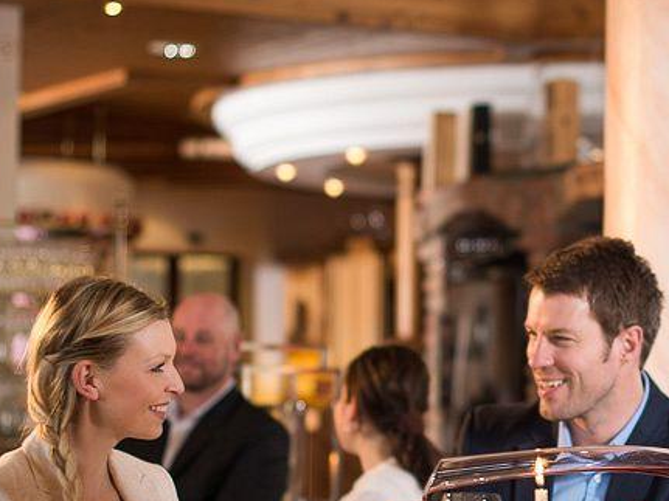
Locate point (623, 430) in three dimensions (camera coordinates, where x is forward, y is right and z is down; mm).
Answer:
(3386, 563, 351)

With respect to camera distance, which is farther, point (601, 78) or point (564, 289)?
point (601, 78)

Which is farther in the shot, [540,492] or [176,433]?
[176,433]

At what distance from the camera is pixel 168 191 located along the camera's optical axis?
17.5m

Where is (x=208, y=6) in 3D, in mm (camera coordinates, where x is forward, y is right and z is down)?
(9285, -645, -1262)

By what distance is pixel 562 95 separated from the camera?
1033cm

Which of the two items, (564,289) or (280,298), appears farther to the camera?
(280,298)

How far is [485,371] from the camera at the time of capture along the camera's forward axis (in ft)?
34.9

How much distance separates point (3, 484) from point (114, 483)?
0.29 meters

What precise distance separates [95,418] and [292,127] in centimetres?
960

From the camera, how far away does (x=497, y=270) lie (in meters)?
10.6

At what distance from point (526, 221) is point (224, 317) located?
4.93 metres

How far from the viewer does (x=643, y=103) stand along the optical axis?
474cm

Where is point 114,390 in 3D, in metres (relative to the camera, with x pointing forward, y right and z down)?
(2.85, -0.35, 0.22)

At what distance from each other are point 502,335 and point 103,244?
4259mm

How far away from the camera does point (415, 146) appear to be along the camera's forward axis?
475 inches

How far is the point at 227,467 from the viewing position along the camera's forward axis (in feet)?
17.3

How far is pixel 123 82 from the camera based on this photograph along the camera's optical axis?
475 inches

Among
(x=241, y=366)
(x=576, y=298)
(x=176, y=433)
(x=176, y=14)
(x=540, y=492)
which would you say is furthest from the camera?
(x=176, y=14)

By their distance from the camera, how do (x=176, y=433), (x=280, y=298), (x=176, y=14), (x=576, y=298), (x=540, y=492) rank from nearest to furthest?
1. (x=540, y=492)
2. (x=576, y=298)
3. (x=176, y=433)
4. (x=176, y=14)
5. (x=280, y=298)

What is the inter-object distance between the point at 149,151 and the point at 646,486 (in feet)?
42.4

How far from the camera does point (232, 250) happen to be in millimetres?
17714

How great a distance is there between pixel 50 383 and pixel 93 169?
43.5 feet
